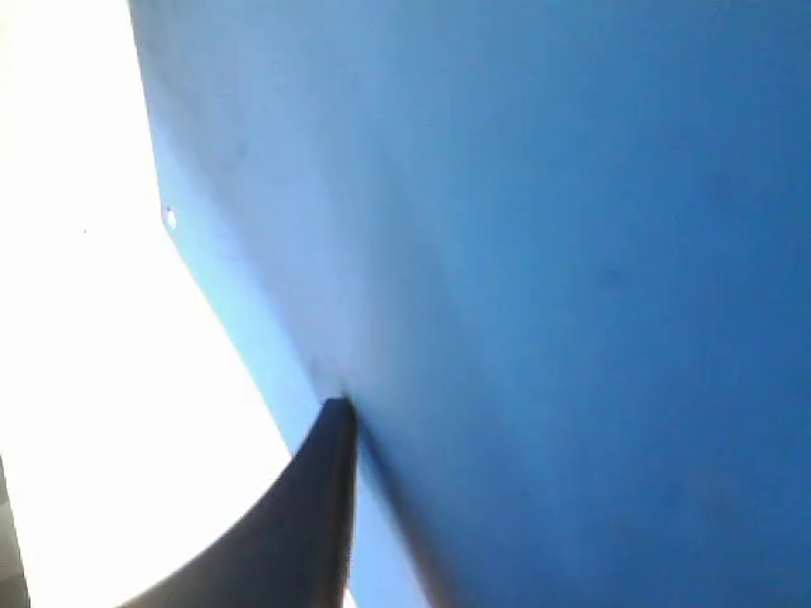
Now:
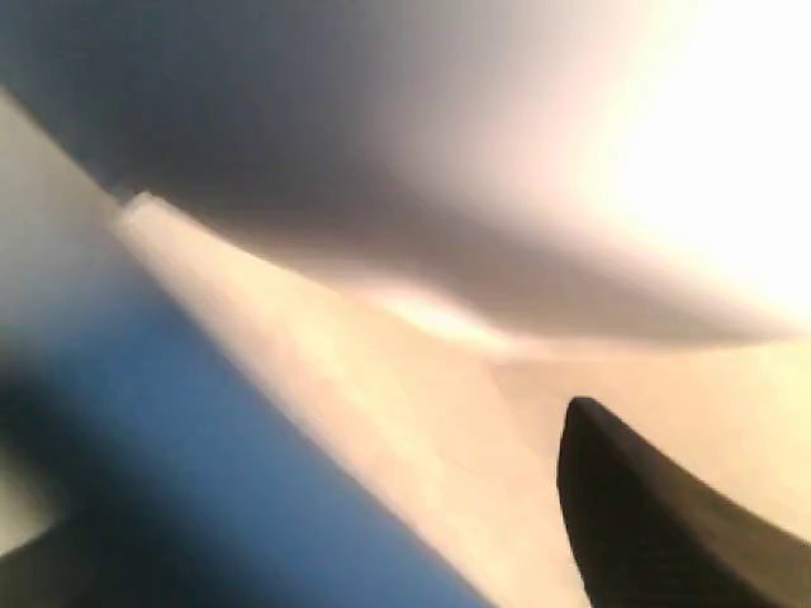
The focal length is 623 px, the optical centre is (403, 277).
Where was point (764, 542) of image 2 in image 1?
on the gripper
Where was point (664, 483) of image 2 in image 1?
on the gripper
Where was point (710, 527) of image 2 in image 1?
on the gripper
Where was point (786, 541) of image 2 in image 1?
on the gripper
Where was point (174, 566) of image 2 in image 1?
on the gripper
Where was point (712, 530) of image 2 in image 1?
on the gripper
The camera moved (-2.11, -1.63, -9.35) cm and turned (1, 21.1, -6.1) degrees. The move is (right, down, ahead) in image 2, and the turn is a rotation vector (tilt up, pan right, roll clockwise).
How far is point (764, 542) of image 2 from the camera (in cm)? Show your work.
Same point in image 1: it moves with the camera, so can't triangulate
Estimated depth ≈ 7.3 cm
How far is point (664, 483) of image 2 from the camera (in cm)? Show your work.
Same point in image 1: it moves with the camera, so can't triangulate
Estimated depth ≈ 8.8 cm
